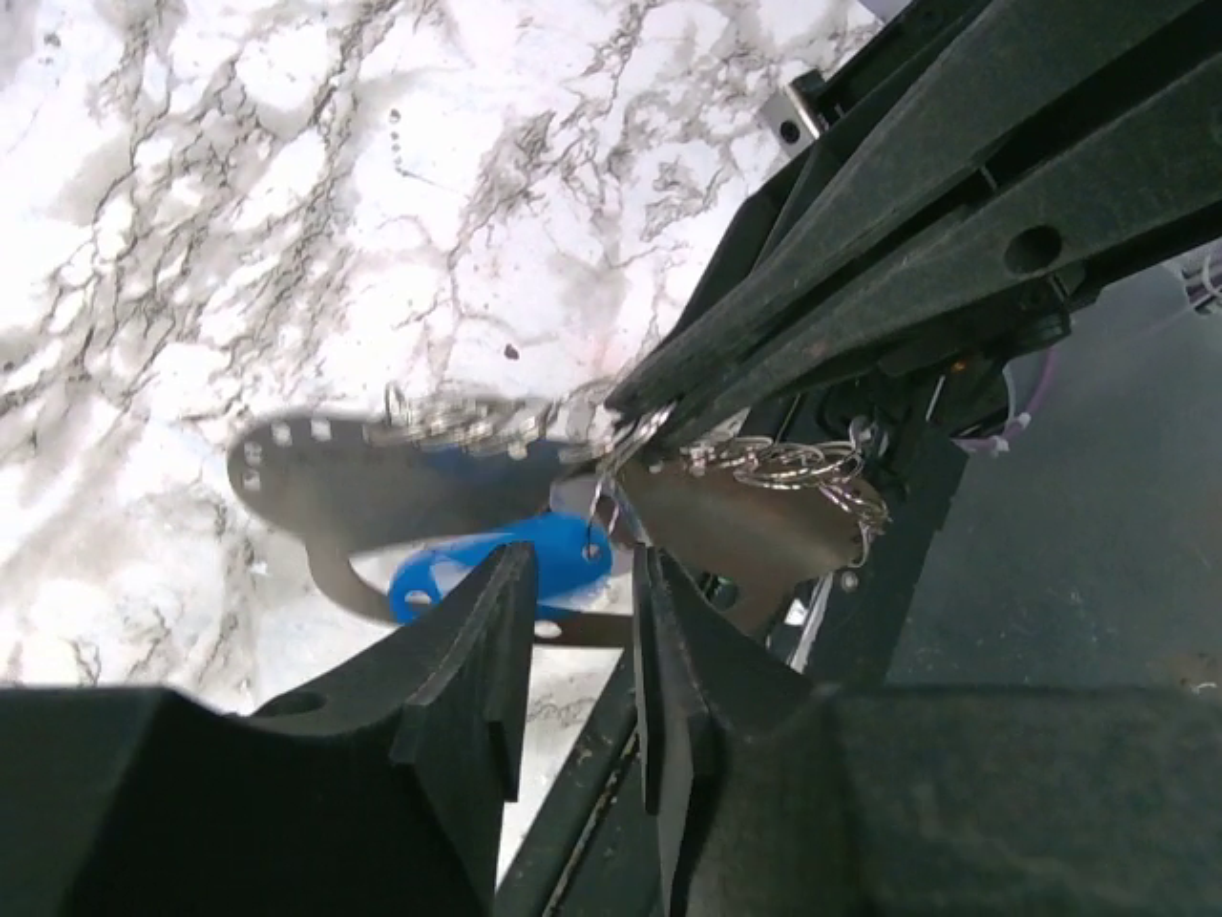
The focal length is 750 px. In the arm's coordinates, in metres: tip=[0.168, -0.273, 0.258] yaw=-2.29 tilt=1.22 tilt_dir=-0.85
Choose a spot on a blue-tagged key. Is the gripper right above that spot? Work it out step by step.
Blue-tagged key: pixel (569, 545)
Where the gripper would land: (574, 568)
Gap right in the image ≈ -0.002 m
Gap up in the image ≈ 0.005 m
Image right, in the arm's axes = (cos(yaw), sin(yaw)) = (cos(-2.29), sin(-2.29)) = (-0.659, -0.752)
Image up, in the arm's axes = (-sin(yaw), cos(yaw)) = (0.752, -0.659)
Move = gap right × image right + gap up × image up = -0.002 × (-0.659, -0.752) + 0.005 × (0.752, -0.659) = (0.005, -0.002) m
New position = tip + move = (0.168, -0.273) + (0.005, -0.002) = (0.173, -0.275) m
Length of the move = √(0.005² + (-0.002)²) = 0.005 m
Lined up (within 0.02 m)? 0.005 < 0.02, so yes
